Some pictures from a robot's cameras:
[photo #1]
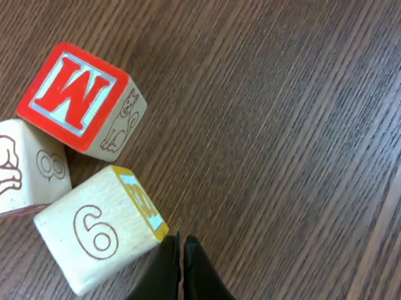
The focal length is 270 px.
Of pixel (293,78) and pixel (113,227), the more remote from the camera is pixel (293,78).
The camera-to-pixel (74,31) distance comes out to 5 inches.
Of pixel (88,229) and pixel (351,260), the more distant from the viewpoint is pixel (351,260).
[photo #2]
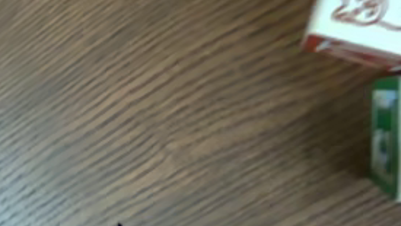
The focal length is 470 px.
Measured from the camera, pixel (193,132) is 6 inches away.
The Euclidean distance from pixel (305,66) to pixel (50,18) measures 3 inches.
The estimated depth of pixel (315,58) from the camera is 6 inches.
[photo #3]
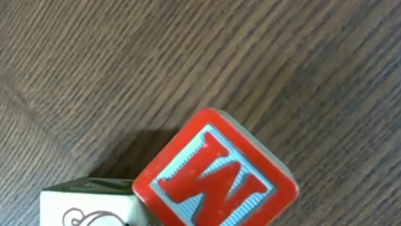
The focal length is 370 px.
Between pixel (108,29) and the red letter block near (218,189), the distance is 3 inches.
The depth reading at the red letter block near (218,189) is 4 inches.
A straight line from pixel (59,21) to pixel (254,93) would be 3 inches long.
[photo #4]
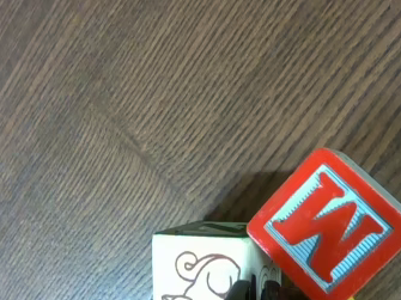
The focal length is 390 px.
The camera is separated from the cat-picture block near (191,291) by 4 inches.
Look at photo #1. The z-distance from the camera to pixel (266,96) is 5 inches.
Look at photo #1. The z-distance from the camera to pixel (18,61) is 5 inches.
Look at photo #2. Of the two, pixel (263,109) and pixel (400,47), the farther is pixel (263,109).
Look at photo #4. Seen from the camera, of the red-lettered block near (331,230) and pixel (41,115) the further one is pixel (41,115).
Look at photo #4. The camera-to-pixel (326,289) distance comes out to 4 inches.
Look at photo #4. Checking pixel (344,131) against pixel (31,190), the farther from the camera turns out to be pixel (31,190).
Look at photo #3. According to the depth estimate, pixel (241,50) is 5 inches from the camera.
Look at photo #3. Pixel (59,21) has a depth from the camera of 5 inches.
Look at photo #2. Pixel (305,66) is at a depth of 6 inches.
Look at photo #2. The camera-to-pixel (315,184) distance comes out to 6 inches.
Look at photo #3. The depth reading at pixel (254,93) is 5 inches.
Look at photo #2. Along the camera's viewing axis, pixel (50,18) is 6 inches out.
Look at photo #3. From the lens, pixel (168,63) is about 5 inches away.
